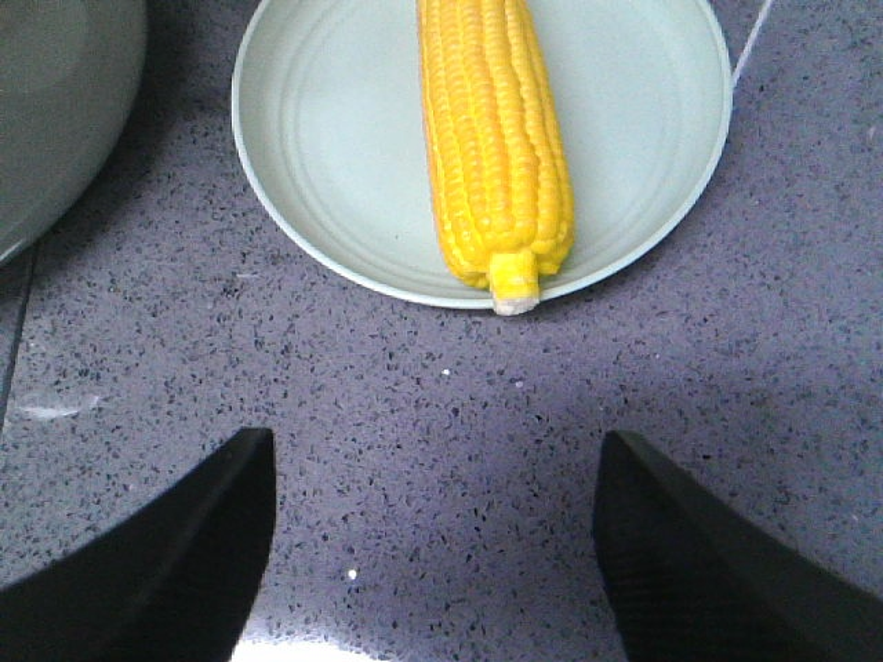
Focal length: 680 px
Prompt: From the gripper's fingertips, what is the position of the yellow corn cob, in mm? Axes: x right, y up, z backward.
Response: (18, 77, -101)

